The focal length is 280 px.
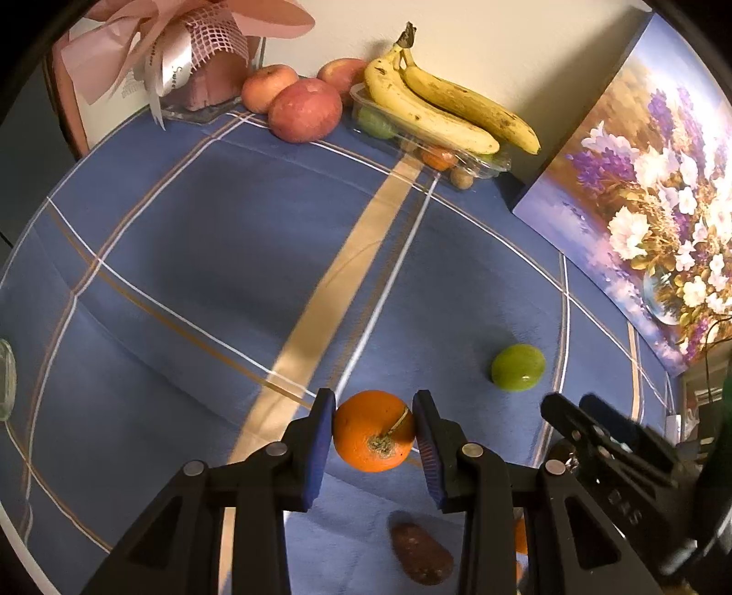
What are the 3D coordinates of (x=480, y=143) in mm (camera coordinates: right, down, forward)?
(113, -183, 229)

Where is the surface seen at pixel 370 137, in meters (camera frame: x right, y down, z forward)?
(0.001, -0.209, 0.271)

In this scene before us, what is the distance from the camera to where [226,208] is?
0.643 feet

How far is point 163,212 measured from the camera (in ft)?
0.59

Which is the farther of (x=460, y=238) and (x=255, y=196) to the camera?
(x=460, y=238)

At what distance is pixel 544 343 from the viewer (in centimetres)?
23.6

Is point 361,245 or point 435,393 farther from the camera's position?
point 361,245

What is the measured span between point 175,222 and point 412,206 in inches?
8.30

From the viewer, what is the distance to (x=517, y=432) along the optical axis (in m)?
0.20

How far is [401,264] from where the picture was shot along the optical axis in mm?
219

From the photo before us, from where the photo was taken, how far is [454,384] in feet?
0.65

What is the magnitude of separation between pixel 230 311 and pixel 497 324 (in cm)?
21.2

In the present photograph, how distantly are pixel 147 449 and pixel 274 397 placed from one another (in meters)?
0.10

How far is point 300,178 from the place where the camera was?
0.22 m

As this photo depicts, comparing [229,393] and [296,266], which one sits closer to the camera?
[229,393]

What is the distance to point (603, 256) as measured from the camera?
0.889 ft

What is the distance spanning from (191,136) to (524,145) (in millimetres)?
362
